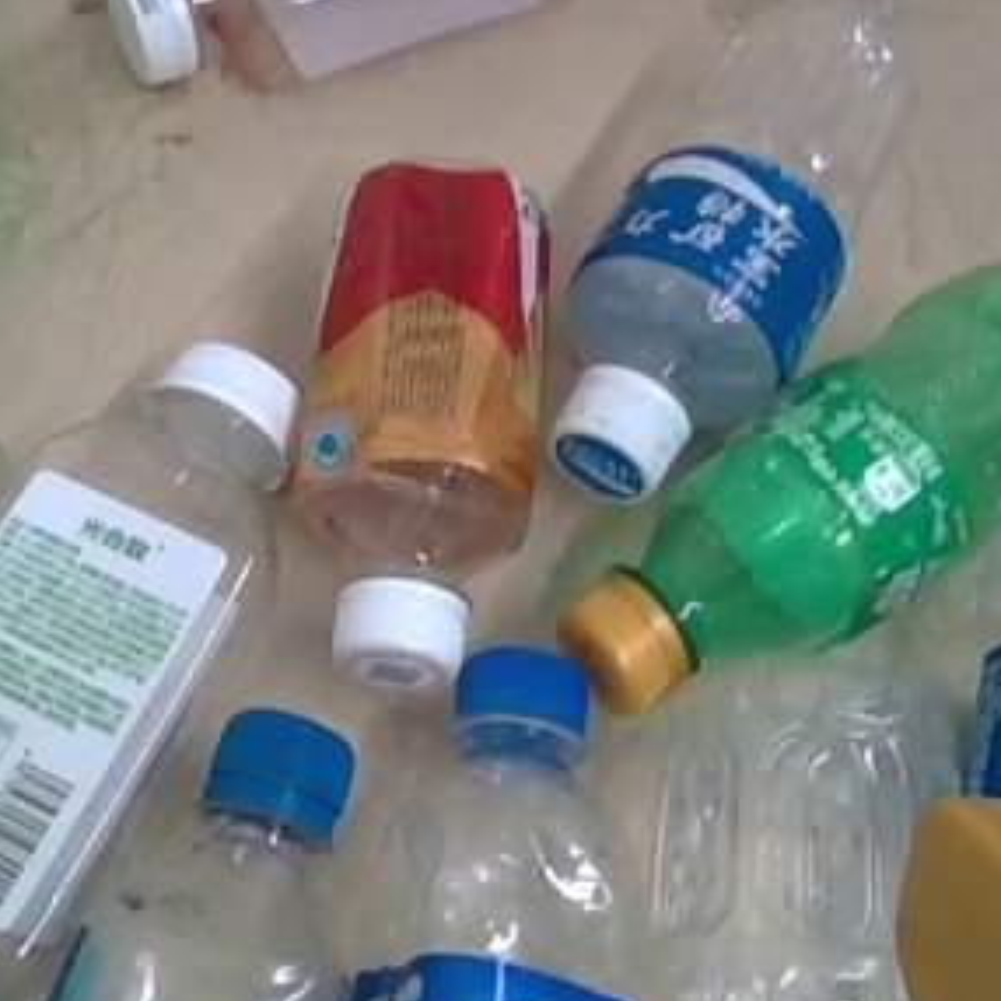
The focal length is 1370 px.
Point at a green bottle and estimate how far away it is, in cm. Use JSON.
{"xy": [974, 411], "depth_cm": 32.3}
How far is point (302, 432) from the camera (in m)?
0.34
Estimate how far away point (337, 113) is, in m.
0.45
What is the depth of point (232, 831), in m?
0.29
